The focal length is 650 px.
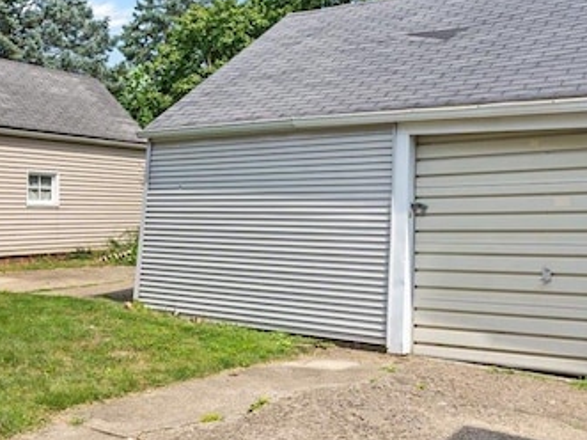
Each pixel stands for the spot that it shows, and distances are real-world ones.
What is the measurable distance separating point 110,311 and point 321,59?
424cm

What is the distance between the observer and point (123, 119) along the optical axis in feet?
58.0

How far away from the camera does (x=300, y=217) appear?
23.9 ft

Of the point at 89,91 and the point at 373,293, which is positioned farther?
the point at 89,91

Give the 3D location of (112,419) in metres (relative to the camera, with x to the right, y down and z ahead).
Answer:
(-1.22, 1.34, 4.37)

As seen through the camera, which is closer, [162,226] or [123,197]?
[162,226]

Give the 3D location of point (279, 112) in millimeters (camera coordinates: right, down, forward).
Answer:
(-167, -1226, 7397)

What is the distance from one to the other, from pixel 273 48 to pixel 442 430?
263 inches

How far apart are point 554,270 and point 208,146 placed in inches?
167

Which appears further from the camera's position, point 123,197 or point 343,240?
point 123,197

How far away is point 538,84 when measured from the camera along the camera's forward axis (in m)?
5.96

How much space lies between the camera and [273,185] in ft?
24.6

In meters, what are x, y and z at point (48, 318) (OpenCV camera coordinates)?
(-2.87, 1.15, 7.54)

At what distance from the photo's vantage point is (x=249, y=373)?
5779mm

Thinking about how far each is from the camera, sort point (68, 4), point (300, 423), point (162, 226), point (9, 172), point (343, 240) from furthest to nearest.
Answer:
point (68, 4) > point (9, 172) > point (162, 226) > point (343, 240) > point (300, 423)

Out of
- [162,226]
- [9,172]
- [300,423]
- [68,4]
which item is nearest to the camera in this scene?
[300,423]

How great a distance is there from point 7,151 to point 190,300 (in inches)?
318

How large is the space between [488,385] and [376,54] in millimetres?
4339

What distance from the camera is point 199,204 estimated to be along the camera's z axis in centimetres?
812

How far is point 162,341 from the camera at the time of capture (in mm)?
6718

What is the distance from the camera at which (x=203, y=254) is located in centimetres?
810

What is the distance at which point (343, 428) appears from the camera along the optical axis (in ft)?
13.9

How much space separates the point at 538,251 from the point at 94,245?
12330 millimetres
